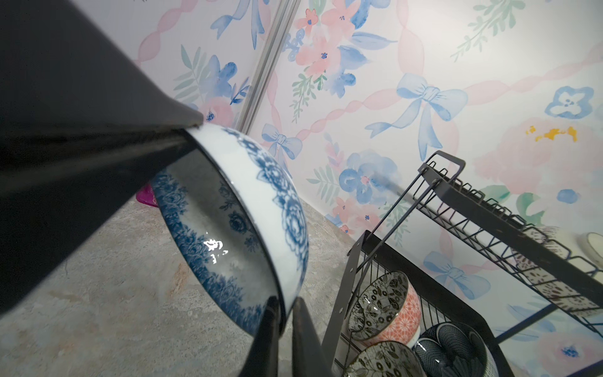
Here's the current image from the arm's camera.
Of the point at (303, 358) and the point at (497, 59), the one nearer the lens is the point at (303, 358).
Of the point at (400, 165) and the point at (222, 40), the one nearer the lens is the point at (222, 40).
Of the point at (125, 259) and the point at (398, 116), the one nearer the lens is the point at (125, 259).
Seen from the camera, the point at (331, 257) lies at a depth of 47.6 cm.
